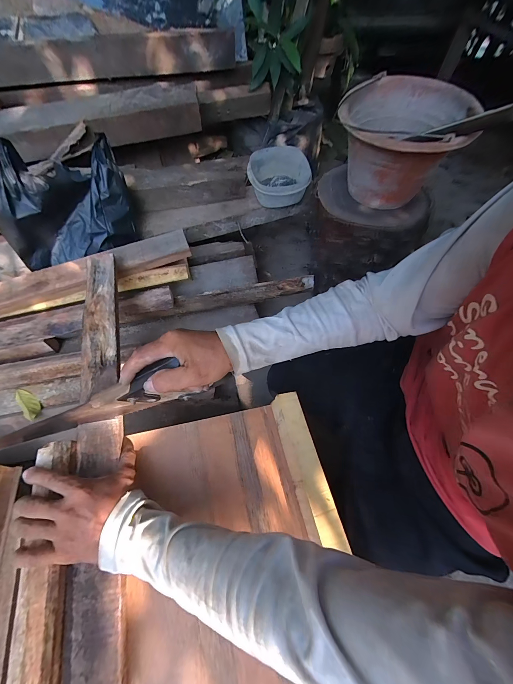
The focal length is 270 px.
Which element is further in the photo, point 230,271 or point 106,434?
point 230,271

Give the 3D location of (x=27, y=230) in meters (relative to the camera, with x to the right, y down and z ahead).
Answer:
(-0.511, -0.248, 0.605)

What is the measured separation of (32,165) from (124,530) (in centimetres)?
93.6

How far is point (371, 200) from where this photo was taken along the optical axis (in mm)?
612

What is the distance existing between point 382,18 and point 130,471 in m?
2.482

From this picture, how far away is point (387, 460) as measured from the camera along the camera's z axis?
1.637ft

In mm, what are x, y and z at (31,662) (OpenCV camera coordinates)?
(-238, 339, 286)

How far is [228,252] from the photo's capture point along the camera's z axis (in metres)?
0.849

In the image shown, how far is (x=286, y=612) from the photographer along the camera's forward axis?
236mm

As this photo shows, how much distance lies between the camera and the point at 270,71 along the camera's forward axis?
886 mm

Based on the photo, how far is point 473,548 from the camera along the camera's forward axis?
41.3 centimetres

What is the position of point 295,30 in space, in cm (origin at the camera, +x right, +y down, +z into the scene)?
(14.5, -114.7, 99.8)

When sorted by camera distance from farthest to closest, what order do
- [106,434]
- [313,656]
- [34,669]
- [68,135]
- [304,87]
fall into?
[304,87], [68,135], [106,434], [34,669], [313,656]

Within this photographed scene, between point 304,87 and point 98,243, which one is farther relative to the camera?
point 304,87

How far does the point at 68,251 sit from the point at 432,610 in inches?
34.42

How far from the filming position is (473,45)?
5.498ft

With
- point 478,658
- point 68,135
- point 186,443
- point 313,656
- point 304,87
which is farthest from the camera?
point 304,87

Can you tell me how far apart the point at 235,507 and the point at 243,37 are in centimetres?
175.8

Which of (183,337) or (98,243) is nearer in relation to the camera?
(183,337)

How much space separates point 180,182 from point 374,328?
2.216ft

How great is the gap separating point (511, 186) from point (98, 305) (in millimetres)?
635

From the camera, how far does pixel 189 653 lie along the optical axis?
0.347 metres

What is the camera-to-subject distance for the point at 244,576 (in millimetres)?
264
